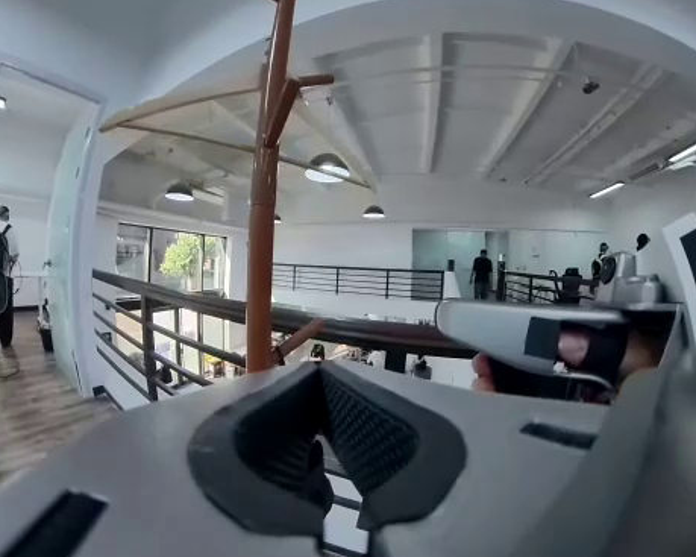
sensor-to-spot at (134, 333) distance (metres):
3.4
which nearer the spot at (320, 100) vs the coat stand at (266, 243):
coat stand at (266, 243)
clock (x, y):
Not in frame
